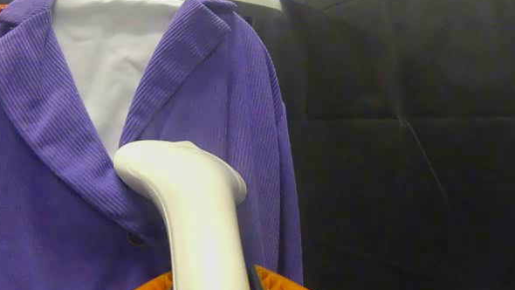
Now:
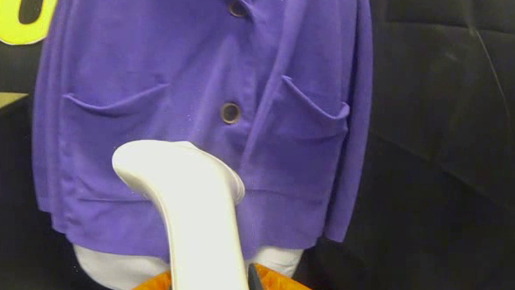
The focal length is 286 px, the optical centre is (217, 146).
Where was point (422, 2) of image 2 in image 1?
[343, 93]
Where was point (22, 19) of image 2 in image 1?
out of view
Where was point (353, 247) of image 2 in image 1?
out of view
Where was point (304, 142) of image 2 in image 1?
out of view
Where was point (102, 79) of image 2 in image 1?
out of view
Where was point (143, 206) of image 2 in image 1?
out of view
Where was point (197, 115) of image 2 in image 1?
out of view
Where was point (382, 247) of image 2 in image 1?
out of view
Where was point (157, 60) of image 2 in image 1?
out of view
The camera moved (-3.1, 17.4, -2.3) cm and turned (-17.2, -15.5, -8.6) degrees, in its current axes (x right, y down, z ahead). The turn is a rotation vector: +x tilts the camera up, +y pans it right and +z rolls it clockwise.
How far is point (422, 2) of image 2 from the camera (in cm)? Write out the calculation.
Match in image 1: (343, 93)
Lens distortion: too large to triangulate
Depth ≈ 53.1 cm
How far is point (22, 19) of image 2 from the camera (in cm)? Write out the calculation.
Match in image 1: out of view, so can't triangulate
Depth ≈ 68.9 cm
